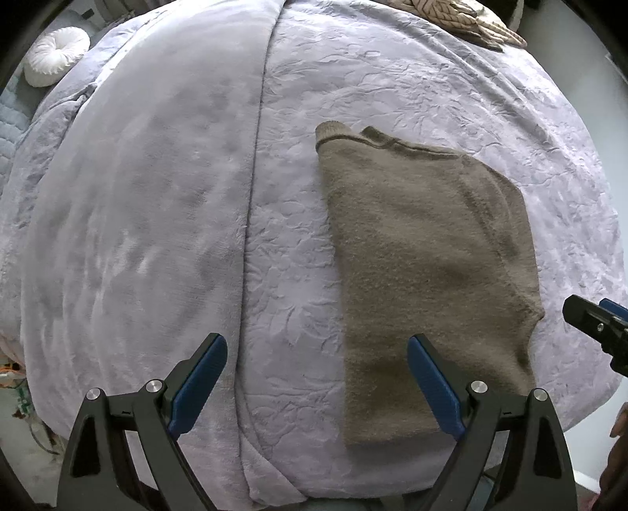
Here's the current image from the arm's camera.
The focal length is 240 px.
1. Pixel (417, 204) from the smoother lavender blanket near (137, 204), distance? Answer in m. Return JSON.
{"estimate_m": 0.279}
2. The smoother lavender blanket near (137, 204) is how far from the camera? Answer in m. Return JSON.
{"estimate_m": 0.204}
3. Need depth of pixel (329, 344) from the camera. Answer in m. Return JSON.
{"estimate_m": 0.203}
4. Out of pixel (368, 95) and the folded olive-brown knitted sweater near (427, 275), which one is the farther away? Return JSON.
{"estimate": "pixel (368, 95)"}
